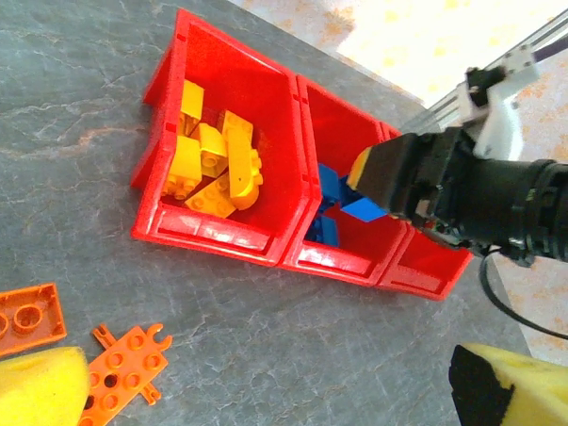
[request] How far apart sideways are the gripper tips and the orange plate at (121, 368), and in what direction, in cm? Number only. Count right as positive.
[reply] -8.6
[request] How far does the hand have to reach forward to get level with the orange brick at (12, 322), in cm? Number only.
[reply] 8.4
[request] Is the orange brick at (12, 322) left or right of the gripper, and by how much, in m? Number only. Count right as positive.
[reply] -0.137
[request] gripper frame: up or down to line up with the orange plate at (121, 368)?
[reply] down
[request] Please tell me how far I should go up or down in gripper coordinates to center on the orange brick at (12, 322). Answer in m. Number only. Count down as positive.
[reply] 0.060
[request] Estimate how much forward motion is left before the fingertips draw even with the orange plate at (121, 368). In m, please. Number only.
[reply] 0.090
